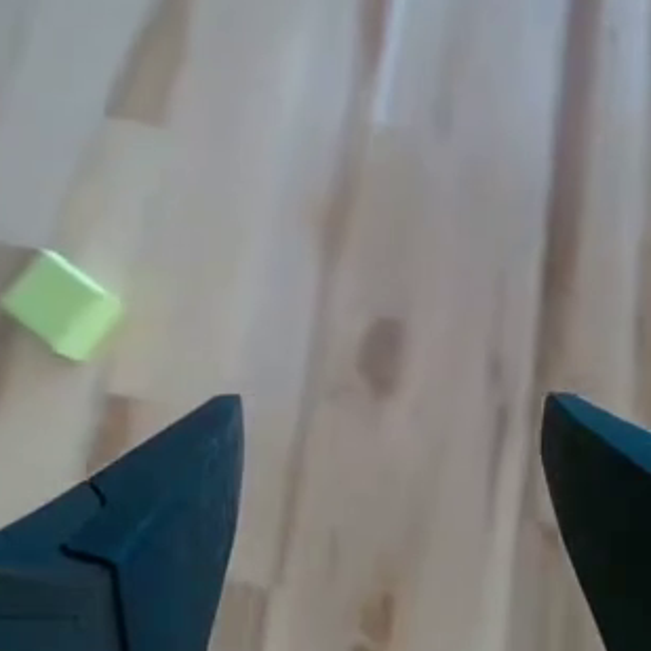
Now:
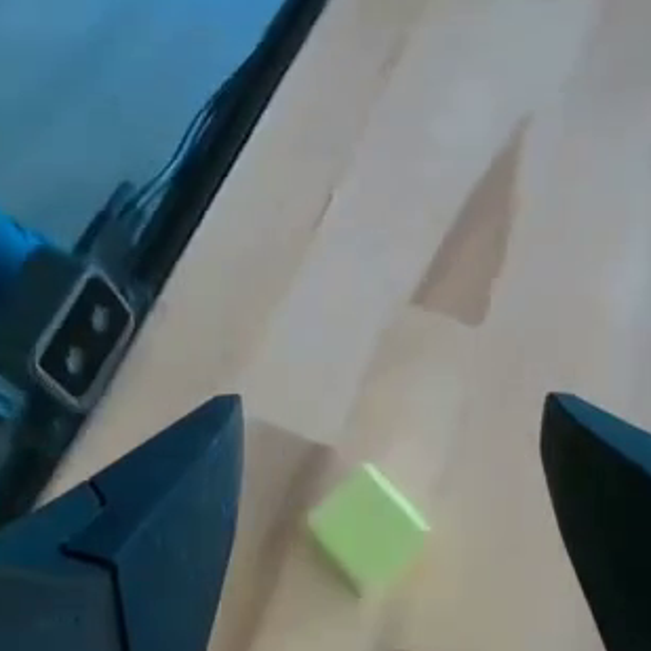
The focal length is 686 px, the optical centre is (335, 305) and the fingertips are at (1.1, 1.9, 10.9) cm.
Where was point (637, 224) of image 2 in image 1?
[301, 14]
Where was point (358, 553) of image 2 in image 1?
[57, 327]
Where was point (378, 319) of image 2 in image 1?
[74, 135]
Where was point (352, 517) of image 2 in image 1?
[46, 299]
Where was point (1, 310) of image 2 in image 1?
out of view
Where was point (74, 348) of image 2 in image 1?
out of view
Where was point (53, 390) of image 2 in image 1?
out of view
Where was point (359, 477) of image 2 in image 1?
[46, 265]
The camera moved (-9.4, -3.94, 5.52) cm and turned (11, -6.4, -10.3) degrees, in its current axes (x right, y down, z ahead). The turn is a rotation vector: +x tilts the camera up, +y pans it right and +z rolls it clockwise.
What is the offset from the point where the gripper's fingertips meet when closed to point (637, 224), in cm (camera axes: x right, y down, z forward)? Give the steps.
Same point in image 1: (301, 14)
Lens distortion: small
With the camera's turn undone = (301, 14) rotated by (-11, 6.4, 10.3) degrees = (416, 163)
Shift in x = 416 − 637 = -221 px
Pixels from centre = 416 − 335 = 81 px
Depth = (focal length × move right − pixels from centre × move ahead) / shift = (686 × (-9.4) − 81 × 5.52) / (-221) = (-6448.4 − 447.12) / (-221) = -6895.52 / (-221) = 31.2 cm
Right of the camera = (x − centre x) × depth / focal length = (637 − 335) × 31.2 / 686 = 13.7 cm
Down from the camera = (y − centre y) × depth / focal length = (224 − 305) × 31.2 / 686 = -3.7 cm
Offset = (right, down, depth) − fingertips = (13.7, -3.7, 31.2) − (1.1, 1.9, 10.9) = (12.6, -5.6, 20.3) cm
If I closed now, would that point be between the fingertips? no
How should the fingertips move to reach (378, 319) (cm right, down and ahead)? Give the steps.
Same point in image 1: (74, 135)
Lens distortion: small
With the camera's turn undone = (74, 135) rotated by (-11, 6.4, 10.3) degrees = (186, 239)
Shift in x = 186 − 378 = -192 px
Pixels from centre = 186 − 335 = -149 px
Depth = (focal length × move right − pixels from centre × move ahead) / shift = (686 × (-9.4) − (-149) × 5.52) / (-192) = (-6448.4 − (-822.48)) / (-192) = -5625.92 / (-192) = 29.3 cm
Right of the camera = (x − centre x) × depth / focal length = (378 − 335) × 29.3 / 686 = 1.8 cm
Down from the camera = (y − centre y) × depth / focal length = (319 − 305) × 29.3 / 686 = 0.6 cm
Offset = (right, down, depth) − fingertips = (1.8, 0.6, 29.3) − (1.1, 1.9, 10.9) = (0.7, -1.3, 18.4) cm
If I closed now, would that point be between the fingertips? no
